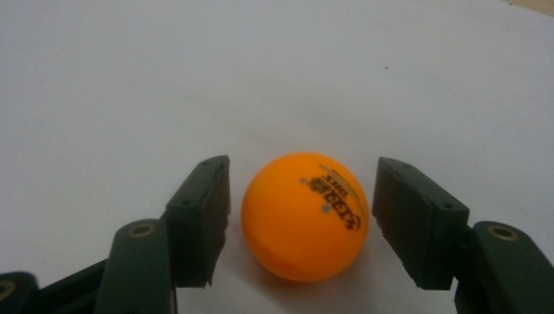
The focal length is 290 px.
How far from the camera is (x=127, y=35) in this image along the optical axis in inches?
6.63

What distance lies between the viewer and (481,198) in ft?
0.41

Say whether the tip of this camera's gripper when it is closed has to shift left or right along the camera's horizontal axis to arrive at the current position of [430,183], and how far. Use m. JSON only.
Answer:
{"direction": "right", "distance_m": 0.033}

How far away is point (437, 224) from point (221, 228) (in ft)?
0.18

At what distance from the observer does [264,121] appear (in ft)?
0.46

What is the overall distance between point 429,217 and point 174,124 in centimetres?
11.5

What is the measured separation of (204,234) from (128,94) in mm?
111

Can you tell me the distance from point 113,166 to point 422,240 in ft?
0.40

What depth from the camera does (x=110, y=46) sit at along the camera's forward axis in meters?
0.16

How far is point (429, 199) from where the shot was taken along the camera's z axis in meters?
0.07

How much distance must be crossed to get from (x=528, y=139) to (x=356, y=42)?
0.340 ft

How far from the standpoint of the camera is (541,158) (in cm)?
13.6

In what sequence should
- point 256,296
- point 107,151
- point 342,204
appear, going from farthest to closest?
point 107,151 > point 256,296 > point 342,204

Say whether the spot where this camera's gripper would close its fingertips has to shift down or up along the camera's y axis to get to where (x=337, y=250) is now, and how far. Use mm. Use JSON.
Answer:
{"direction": "down", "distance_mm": 20}

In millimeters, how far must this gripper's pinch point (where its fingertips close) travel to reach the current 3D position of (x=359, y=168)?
34

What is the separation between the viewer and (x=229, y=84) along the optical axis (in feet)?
0.50

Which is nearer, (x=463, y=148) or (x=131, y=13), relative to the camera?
(x=463, y=148)

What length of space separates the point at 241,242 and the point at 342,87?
97 millimetres

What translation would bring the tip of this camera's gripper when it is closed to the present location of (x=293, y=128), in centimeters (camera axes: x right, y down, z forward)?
(-0.1, -2.0, 2.7)

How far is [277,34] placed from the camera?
0.17m

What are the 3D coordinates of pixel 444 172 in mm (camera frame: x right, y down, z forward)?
(77, 7, 130)

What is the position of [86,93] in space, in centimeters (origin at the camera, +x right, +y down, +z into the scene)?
(-9.8, -3.3, 14.5)

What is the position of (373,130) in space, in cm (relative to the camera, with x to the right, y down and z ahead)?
(4.8, -1.3, 14.0)

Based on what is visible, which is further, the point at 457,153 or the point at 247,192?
the point at 457,153

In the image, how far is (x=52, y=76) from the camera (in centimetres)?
15.0

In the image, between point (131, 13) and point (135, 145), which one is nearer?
point (135, 145)

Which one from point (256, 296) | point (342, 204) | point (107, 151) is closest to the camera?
point (342, 204)
